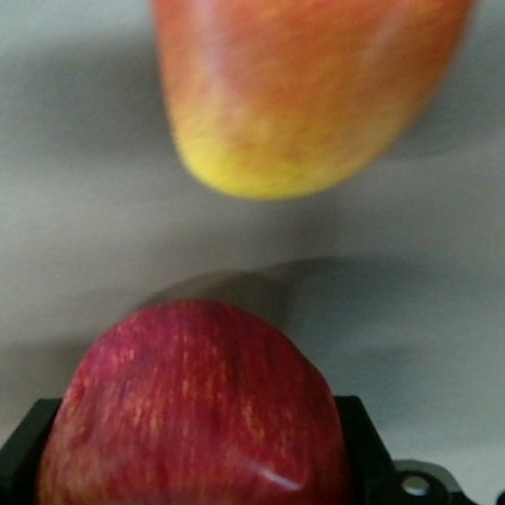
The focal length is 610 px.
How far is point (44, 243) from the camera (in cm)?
16.3
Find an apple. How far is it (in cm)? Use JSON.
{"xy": [197, 440], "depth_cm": 11.3}
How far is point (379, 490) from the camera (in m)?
0.110
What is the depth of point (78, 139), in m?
0.153
